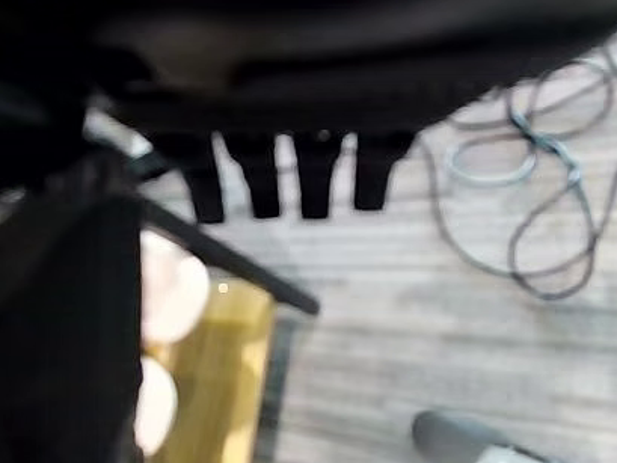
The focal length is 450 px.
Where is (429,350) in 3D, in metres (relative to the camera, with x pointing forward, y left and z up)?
(0.578, -0.154, -0.150)

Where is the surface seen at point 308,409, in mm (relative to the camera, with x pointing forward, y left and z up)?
(629, -1, -242)

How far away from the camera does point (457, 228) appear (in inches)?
24.18

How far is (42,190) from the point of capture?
0.069 m

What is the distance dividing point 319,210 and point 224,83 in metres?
0.075

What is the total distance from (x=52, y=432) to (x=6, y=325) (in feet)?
0.071

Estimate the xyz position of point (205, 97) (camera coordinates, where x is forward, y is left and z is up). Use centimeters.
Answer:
(6.0, 1.4, 1.8)

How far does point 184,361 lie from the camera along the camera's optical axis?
612mm

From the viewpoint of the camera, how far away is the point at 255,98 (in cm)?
6.1

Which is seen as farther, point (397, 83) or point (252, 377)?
point (252, 377)

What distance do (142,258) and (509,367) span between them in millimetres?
538

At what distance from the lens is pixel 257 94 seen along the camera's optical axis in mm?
60

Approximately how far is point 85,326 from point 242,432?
0.532 meters

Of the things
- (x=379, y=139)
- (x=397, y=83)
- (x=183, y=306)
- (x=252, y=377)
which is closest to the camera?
(x=397, y=83)

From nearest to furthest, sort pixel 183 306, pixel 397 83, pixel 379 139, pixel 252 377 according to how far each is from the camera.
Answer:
pixel 397 83
pixel 379 139
pixel 183 306
pixel 252 377

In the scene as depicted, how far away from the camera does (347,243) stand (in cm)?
68.6

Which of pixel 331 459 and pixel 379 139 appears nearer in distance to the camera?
pixel 379 139

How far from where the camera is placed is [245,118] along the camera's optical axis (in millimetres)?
67

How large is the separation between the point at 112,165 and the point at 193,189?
0.036 metres

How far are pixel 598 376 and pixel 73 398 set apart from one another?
0.559 m

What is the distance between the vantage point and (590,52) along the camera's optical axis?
0.060m

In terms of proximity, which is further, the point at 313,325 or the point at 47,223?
the point at 313,325

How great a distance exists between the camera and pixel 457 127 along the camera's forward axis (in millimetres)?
664
